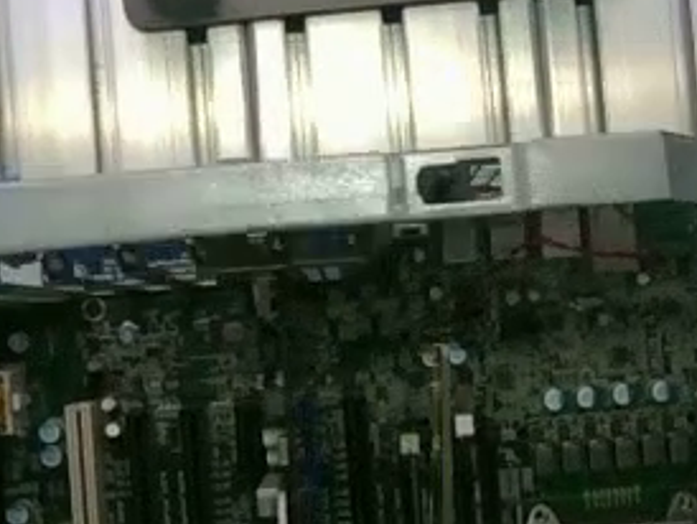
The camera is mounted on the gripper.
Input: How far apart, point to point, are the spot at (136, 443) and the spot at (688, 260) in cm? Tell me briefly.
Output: Around 22.2 cm, point to point.
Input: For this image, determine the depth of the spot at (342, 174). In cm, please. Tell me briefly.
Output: Looks like 23.8 cm.
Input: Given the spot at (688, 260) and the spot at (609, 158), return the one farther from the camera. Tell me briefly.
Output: The spot at (688, 260).
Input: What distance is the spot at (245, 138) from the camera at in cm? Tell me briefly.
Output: Approximately 41.1 cm.
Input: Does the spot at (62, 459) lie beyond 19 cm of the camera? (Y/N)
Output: Y.
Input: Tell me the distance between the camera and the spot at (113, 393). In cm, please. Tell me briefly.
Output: Around 38.3 cm.
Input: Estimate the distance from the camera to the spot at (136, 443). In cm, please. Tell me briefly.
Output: Estimated at 37.6 cm.
